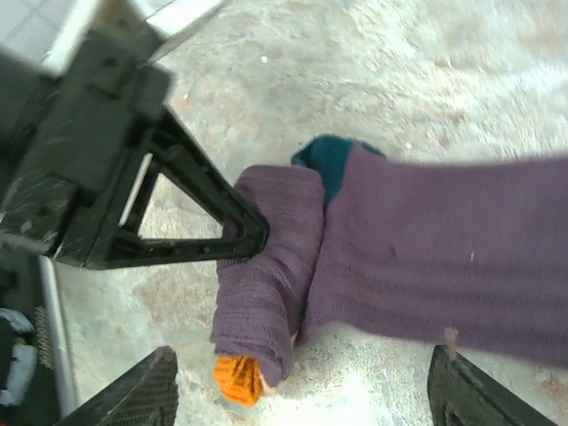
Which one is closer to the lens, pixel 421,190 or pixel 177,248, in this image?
Pixel 177,248

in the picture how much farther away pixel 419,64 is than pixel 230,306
Roughly 4.0 cm

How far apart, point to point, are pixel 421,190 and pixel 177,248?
Roughly 10.9 cm

